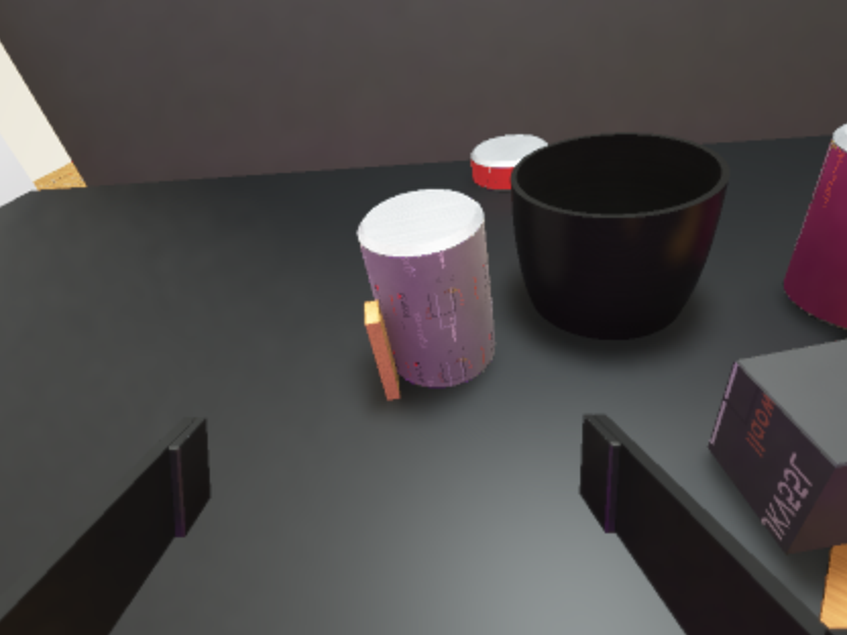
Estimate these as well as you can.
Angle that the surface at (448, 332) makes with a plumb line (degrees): 0
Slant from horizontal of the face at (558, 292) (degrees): 83
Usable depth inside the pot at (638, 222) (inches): 3.8
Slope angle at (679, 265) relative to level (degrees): 87
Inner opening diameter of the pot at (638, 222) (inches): 4.6
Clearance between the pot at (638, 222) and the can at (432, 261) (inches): 1.2
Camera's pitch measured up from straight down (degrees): 50
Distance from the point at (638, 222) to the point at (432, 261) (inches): 4.4
